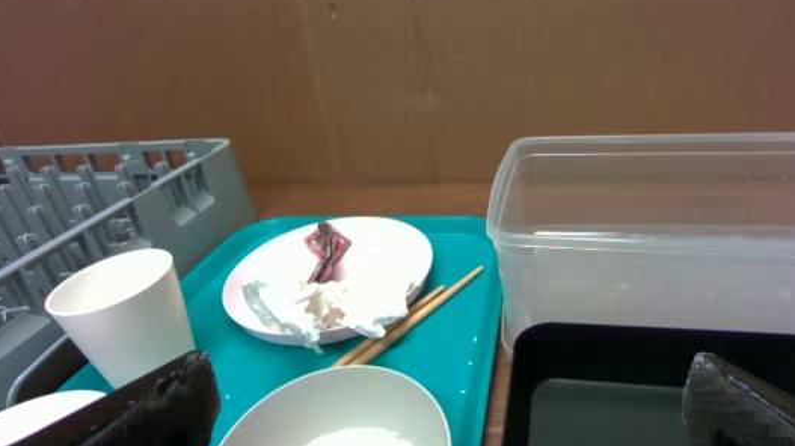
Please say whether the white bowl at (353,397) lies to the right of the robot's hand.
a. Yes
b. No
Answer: b.
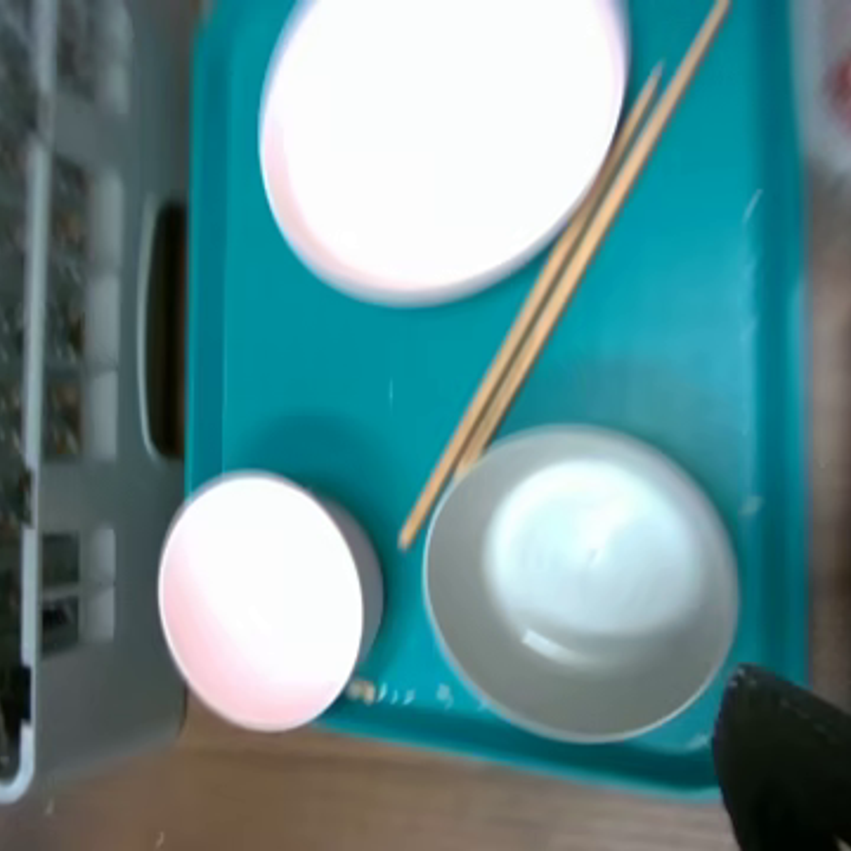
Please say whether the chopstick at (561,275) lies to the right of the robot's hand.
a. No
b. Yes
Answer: b.
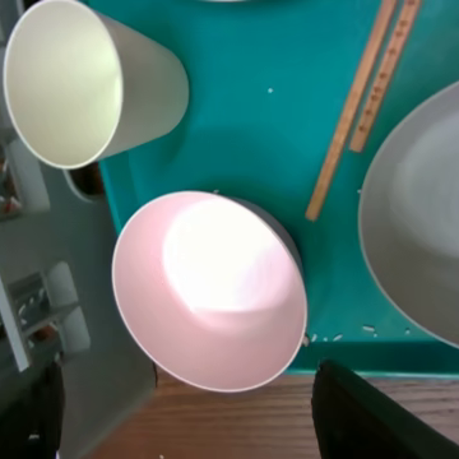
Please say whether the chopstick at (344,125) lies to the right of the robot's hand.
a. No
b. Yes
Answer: b.
